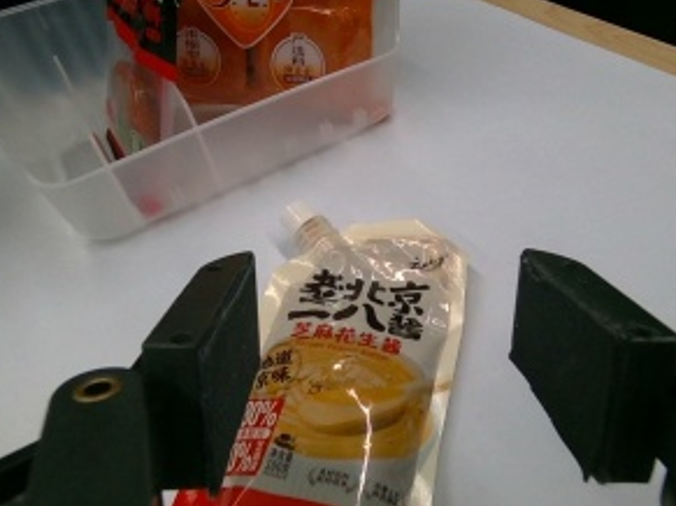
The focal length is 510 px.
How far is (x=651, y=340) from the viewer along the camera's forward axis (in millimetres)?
67

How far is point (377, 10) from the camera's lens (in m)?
0.31

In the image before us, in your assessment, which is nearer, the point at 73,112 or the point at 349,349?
the point at 349,349

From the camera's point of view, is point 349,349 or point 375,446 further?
point 349,349

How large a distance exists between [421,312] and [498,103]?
18.9 cm

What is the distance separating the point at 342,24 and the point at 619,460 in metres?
0.29

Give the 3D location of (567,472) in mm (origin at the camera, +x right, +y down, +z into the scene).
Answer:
(82, 78, 177)

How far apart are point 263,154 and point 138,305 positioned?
112mm

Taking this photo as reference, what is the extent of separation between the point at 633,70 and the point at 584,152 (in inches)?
4.19

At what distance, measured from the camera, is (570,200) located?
0.27m

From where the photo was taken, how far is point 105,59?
34.4 centimetres

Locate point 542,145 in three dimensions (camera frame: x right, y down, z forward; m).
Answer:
(0.124, -0.066, 0.305)

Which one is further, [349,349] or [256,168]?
[256,168]

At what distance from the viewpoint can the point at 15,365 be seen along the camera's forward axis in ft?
0.78

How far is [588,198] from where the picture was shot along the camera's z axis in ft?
0.88

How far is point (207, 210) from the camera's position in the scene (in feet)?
0.98

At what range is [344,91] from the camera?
0.30m

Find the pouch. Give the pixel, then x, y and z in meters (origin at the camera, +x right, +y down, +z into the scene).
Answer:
(365, 358), at (0.011, 0.041, 0.198)
